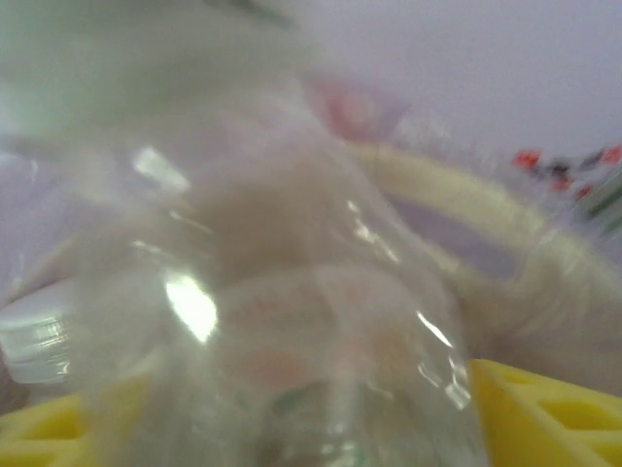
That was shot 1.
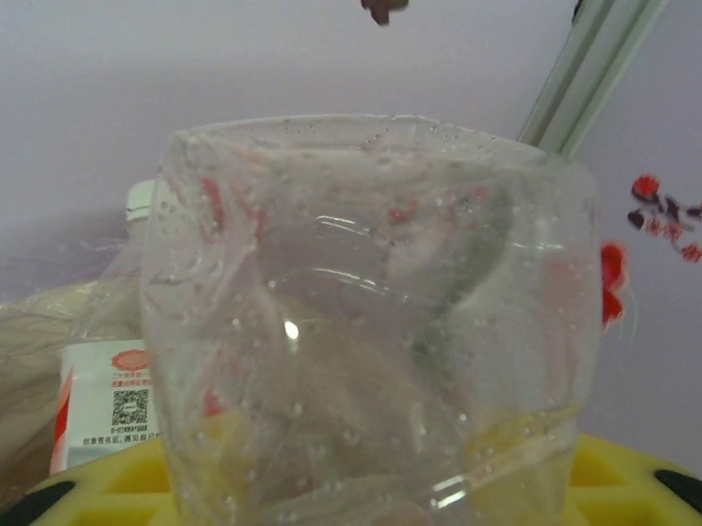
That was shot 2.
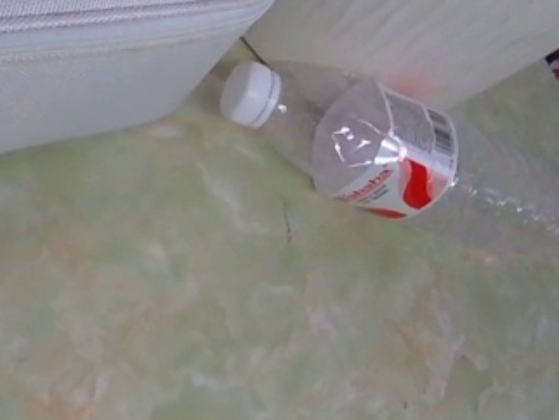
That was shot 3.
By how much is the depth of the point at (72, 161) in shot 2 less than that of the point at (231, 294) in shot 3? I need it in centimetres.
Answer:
6 cm
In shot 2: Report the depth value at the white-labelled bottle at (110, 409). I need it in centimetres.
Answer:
15 cm
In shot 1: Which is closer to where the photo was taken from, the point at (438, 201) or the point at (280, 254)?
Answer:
the point at (280, 254)
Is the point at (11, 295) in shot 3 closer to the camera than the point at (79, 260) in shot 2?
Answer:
nope
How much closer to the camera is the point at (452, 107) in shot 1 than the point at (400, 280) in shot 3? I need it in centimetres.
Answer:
16 cm
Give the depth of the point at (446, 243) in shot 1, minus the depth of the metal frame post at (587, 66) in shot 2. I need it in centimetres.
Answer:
-10 cm
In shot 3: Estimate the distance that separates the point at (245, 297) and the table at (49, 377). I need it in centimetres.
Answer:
11 cm
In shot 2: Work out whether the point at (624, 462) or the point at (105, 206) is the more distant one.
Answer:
the point at (105, 206)
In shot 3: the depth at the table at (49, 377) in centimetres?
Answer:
26 cm
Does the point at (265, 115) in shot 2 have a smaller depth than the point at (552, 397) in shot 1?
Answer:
nope
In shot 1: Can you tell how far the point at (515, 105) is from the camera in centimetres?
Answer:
26 cm
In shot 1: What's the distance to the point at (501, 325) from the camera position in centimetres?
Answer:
21 cm
